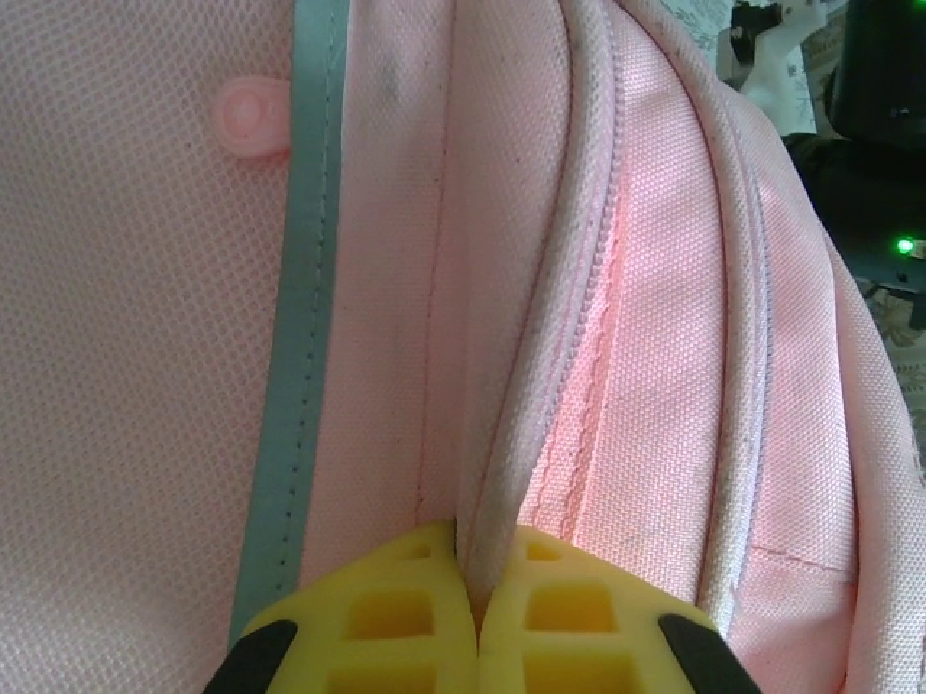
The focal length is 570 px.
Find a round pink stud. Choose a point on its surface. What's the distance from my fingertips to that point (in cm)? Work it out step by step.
Where the fingertips would meet: pixel (478, 554), depth: about 9.4 cm
Round pink stud: pixel (249, 116), depth: about 9.9 cm
Ahead = object depth - fingertip depth = 9.9 - 9.4 = 0.5 cm
Right of the fingertips: about -4.0 cm
Down from the fingertips: about -7.5 cm
Distance = sqrt(ahead^2 + right^2 + down^2) = sqrt(0.5^2 + (-4.0)^2 + (-7.5)^2) = 8.5 cm
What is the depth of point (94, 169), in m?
0.098
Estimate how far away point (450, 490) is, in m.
0.097
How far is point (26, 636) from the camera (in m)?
0.095
